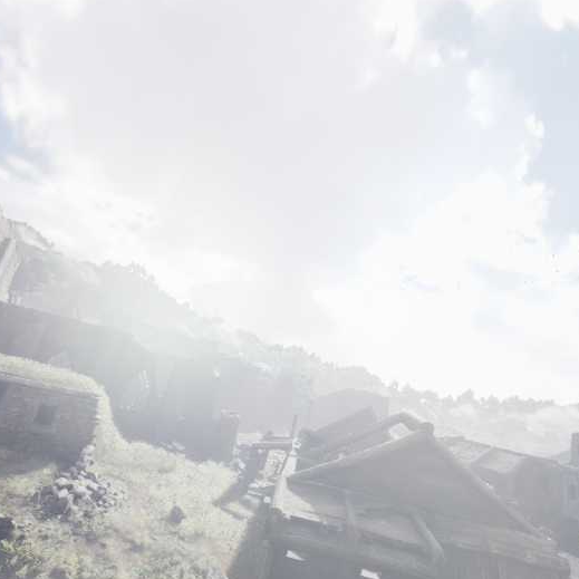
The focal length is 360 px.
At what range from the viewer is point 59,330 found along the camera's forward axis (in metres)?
24.0

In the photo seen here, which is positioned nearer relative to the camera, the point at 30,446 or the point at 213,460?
the point at 30,446

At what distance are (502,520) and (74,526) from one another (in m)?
14.2

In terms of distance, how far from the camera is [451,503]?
468 inches

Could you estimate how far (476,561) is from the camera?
11.2m

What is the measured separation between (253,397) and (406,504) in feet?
140

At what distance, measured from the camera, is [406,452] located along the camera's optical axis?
40.4 ft

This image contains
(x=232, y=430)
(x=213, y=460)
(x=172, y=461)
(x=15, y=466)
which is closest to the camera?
(x=15, y=466)

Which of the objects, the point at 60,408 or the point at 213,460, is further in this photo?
the point at 213,460

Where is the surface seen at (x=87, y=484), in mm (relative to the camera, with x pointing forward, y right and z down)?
(13823, -7791, 7578)

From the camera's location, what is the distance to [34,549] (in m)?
10.3

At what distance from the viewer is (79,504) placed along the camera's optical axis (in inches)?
508

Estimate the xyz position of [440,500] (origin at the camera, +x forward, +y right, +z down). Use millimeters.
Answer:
(11927, 5070, 7120)

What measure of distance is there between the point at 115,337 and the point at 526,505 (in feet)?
104

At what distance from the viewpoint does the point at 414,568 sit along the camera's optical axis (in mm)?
9417

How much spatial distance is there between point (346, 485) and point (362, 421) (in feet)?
46.6

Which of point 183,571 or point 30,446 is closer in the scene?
point 183,571

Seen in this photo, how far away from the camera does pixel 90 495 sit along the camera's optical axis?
1336 cm

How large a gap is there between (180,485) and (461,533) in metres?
12.8

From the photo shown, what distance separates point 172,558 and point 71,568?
3.00 metres

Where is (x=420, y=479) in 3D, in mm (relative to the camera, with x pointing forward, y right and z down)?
(12107, 4458, 6499)

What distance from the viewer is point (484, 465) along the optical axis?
2685cm

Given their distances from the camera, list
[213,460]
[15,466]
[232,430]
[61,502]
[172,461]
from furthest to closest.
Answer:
1. [232,430]
2. [213,460]
3. [172,461]
4. [15,466]
5. [61,502]
